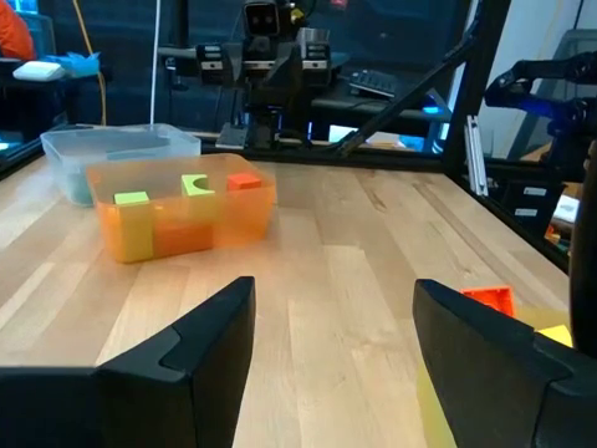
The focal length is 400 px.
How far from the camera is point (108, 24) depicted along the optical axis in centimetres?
269.5

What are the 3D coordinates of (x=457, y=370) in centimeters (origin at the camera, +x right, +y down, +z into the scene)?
(3.3, 3.0, 8.4)

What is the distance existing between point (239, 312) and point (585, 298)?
0.063 metres

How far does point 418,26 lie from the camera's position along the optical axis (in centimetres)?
333.8

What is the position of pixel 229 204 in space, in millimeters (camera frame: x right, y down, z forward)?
(-73, -20, 424)

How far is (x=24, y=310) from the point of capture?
0.320 metres

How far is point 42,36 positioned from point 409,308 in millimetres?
2914

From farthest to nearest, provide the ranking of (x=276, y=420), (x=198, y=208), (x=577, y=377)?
(x=198, y=208)
(x=276, y=420)
(x=577, y=377)

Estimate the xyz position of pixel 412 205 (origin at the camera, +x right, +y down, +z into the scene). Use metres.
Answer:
(0.170, -0.027, 0.610)

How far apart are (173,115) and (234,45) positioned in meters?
0.761

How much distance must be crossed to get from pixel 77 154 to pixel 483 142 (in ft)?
2.195

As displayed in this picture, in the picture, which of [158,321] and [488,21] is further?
[488,21]

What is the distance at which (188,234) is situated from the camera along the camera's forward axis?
415mm

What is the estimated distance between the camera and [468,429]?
0.080 meters

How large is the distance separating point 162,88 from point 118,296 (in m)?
0.963

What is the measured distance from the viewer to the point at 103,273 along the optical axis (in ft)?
1.235

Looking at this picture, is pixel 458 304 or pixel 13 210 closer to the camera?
pixel 458 304

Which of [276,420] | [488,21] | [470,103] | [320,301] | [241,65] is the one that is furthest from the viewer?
[470,103]

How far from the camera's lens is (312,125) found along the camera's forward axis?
105.2 cm

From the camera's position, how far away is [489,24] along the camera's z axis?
2.172ft

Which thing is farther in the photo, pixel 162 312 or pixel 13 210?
pixel 13 210

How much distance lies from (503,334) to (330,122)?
1.008 m

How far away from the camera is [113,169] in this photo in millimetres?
462
